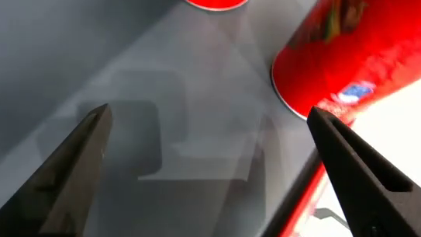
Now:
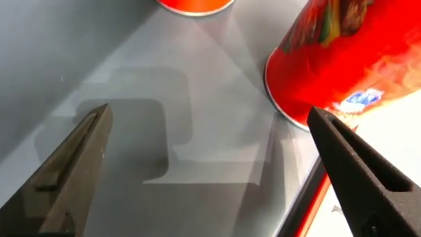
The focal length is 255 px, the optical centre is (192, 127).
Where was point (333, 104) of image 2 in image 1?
[332, 96]
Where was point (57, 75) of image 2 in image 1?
[83, 57]
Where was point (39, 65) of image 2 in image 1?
[67, 47]
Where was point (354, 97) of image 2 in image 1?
[350, 90]
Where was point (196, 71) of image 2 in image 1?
[210, 62]
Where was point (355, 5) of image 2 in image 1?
[354, 8]
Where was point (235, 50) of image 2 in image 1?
[246, 46]
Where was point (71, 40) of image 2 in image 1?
[97, 26]
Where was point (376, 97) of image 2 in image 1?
[369, 90]
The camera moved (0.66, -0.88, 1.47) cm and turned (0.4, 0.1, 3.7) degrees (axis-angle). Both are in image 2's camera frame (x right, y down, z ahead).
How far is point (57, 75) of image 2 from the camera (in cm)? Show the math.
Same point in image 1: (83, 57)
Lens distortion: small
Without the rotation = (83, 57) rotated by (-0.4, -0.1, -3.7) degrees = (78, 66)
Parallax in x = 78 - 57 = 21 px
Pixels from centre = 78 - 192 = -114 px
Depth = (focal length · move right - pixels from centre · move ahead) / parallax = (255 · 0.66 - (-114) · 1.47) / 21 = (168.3 - (-167.58)) / 21 = 335.88 / 21 = 16.0 cm
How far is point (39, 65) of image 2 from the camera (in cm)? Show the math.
Same point in image 1: (67, 47)
Lens distortion: small
Without the rotation = (67, 47) rotated by (-0.4, -0.1, -3.7) degrees = (62, 57)
Parallax in x = 62 - 39 = 23 px
Pixels from centre = 62 - 192 = -130 px
Depth = (focal length · move right - pixels from centre · move ahead) / parallax = (255 · 0.66 - (-130) · 1.47) / 23 = (168.3 - (-191.1)) / 23 = 359.4 / 23 = 15.6 cm
